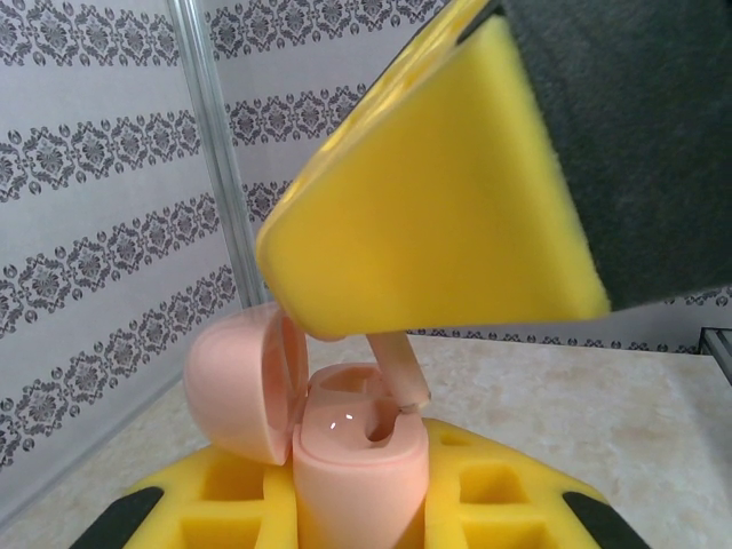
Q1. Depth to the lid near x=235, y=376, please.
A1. 6.1 cm

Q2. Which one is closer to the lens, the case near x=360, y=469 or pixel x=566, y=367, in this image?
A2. the case near x=360, y=469

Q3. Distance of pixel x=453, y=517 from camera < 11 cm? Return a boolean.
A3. true

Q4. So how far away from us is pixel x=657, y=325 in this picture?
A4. 63.3 cm

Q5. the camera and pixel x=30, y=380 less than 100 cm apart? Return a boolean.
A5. true

